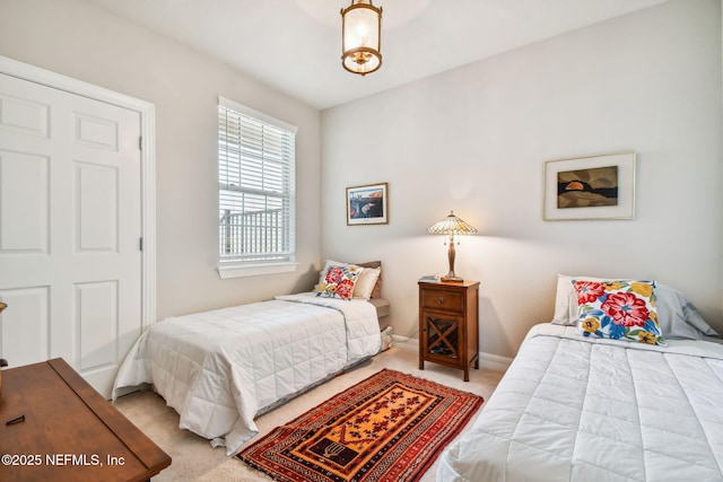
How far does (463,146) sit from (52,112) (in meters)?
3.12

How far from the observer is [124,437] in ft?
2.72

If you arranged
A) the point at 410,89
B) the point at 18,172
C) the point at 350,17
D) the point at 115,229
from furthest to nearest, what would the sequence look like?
1. the point at 410,89
2. the point at 115,229
3. the point at 18,172
4. the point at 350,17

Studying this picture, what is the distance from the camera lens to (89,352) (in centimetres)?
228

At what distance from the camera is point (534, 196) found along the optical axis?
279 cm

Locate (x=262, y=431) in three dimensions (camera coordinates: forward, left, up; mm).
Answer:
(2000, 595, -1149)

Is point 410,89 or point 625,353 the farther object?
point 410,89

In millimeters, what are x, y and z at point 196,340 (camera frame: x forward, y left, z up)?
(2084, 1038, -624)

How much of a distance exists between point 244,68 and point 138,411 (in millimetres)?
2975

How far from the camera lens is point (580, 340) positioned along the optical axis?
200 cm

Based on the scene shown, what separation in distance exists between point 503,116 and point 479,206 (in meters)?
0.80

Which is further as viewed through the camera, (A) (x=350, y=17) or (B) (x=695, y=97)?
(B) (x=695, y=97)

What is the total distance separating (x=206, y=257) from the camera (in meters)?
2.96

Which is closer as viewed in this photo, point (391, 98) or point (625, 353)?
point (625, 353)

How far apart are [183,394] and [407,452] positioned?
54.0 inches

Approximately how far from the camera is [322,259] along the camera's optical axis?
13.7 ft

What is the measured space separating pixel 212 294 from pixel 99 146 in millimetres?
1421

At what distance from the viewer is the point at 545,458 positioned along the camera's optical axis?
924mm

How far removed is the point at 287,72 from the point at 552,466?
3.50 meters

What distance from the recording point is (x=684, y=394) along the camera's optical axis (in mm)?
1305

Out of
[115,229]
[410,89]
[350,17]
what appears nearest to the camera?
[350,17]

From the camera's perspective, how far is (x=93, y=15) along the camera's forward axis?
230 centimetres

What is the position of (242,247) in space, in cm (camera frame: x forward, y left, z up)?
(334, 120, -7)
